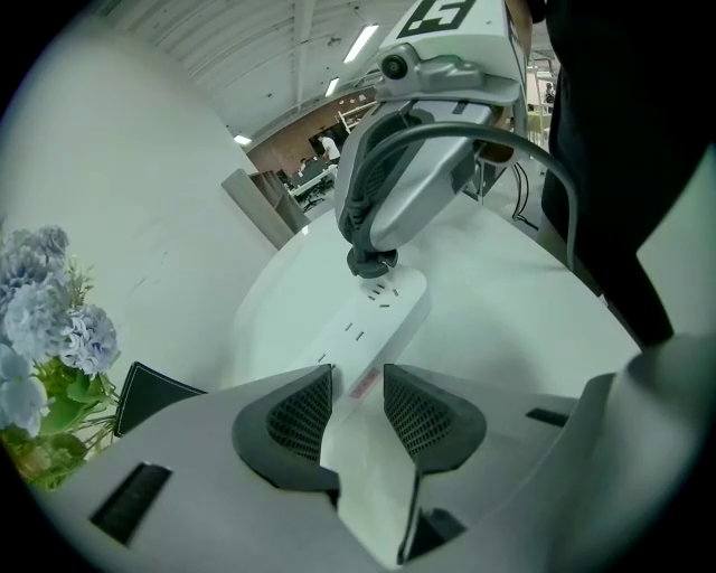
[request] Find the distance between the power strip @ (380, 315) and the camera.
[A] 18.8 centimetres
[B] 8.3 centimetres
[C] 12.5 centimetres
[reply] [C]
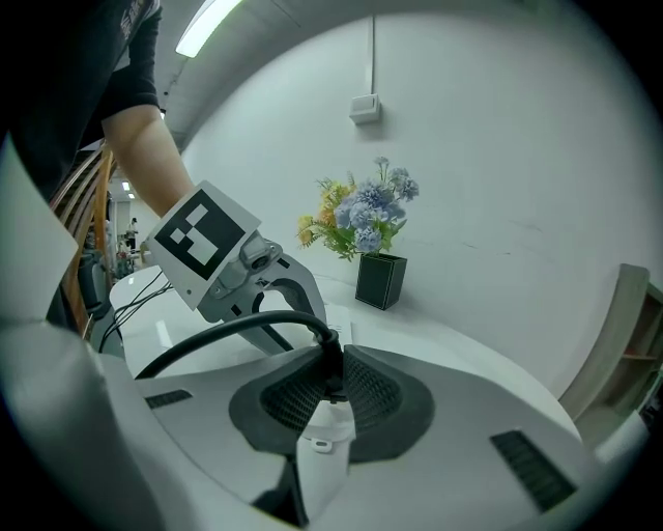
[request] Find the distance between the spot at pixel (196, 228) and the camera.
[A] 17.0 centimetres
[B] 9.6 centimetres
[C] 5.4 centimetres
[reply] [B]
